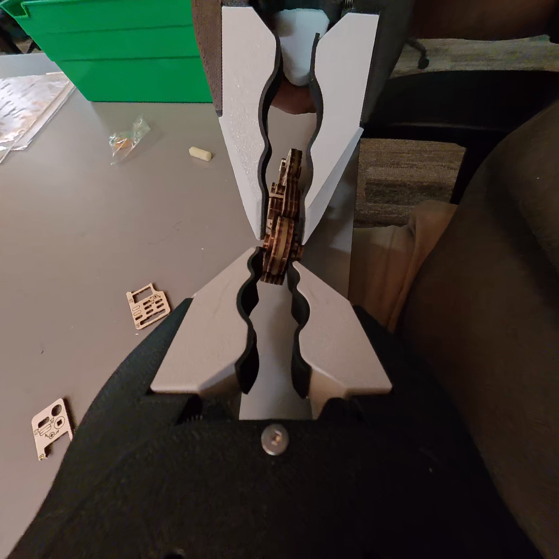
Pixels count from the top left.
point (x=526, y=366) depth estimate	4 inches
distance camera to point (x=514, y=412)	4 inches
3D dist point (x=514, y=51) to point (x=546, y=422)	97 inches
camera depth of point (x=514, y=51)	59 inches
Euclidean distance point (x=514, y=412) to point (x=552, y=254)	3 inches
